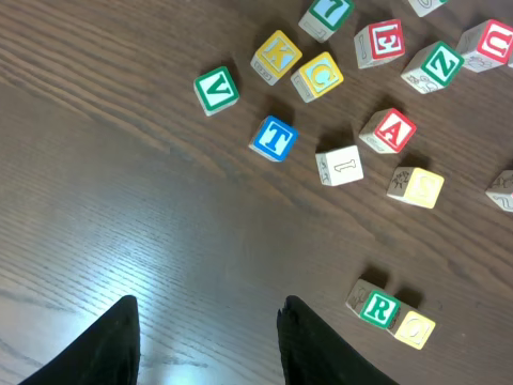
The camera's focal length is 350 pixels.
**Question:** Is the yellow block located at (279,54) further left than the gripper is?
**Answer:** no

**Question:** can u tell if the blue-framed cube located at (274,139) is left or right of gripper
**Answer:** right

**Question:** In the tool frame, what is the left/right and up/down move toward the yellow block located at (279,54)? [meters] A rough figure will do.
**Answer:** right: 0.06, then up: 0.05

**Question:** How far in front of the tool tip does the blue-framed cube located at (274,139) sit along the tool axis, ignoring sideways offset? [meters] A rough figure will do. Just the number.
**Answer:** 0.22

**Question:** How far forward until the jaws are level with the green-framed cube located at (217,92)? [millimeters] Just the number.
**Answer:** 232

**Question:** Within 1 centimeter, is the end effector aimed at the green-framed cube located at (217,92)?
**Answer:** no

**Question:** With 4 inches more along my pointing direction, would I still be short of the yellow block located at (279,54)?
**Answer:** yes

